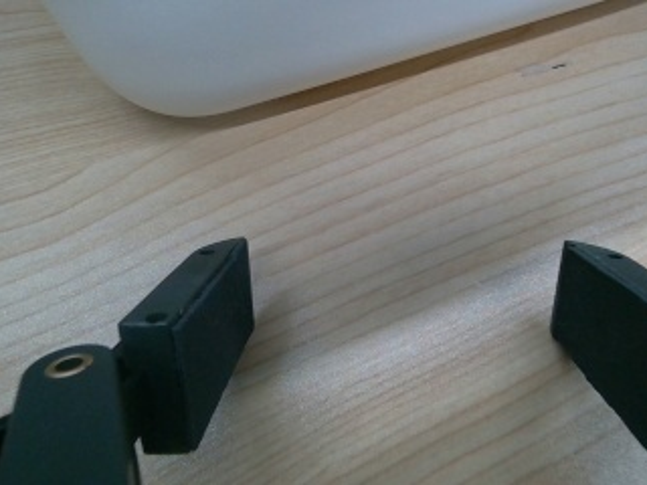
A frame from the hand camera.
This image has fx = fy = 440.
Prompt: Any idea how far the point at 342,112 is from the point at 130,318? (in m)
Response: 0.099 m

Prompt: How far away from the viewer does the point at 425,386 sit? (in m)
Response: 0.098 m

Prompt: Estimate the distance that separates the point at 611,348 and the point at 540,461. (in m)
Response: 0.036 m

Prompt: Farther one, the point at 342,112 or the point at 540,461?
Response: The point at 342,112

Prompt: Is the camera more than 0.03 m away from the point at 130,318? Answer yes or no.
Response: Yes

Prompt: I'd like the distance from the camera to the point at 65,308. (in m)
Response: 0.115 m

